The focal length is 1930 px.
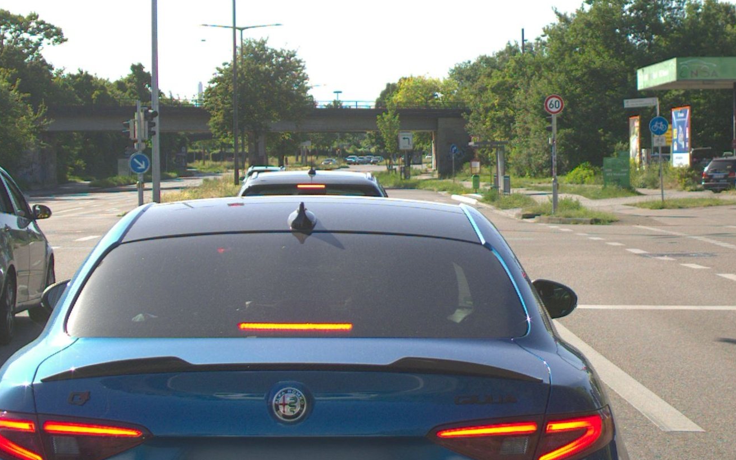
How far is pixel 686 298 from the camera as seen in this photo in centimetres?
2259

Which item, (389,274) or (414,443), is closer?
(414,443)

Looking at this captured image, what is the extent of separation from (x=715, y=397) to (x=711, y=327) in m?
5.58

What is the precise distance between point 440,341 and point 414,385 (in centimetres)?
27

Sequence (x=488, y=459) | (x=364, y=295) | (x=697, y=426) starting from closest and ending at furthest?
(x=488, y=459) → (x=364, y=295) → (x=697, y=426)

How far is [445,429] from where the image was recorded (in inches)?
180

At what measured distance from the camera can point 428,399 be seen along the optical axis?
15.1ft

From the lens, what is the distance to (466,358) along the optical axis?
16.1 feet

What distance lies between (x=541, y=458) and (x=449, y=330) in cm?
47

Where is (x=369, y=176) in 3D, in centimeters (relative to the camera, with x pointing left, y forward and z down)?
(-1, 1605, -44)

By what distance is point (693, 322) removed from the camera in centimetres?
1937

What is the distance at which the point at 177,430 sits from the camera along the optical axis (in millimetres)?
4570

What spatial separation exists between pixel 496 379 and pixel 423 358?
20cm

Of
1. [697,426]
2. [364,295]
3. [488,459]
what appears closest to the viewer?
[488,459]

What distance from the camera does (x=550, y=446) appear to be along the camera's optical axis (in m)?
4.66

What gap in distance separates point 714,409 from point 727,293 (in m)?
11.3

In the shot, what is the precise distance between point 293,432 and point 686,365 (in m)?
11.1

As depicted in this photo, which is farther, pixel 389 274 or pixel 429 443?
pixel 389 274

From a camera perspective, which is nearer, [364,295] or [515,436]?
[515,436]

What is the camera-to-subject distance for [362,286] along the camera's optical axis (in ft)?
16.4

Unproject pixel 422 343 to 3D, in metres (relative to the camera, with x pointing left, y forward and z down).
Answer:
(-0.14, 4.89, 0.29)

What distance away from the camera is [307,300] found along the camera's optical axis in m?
4.88

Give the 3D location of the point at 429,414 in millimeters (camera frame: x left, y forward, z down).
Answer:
(-146, 4610, 437)
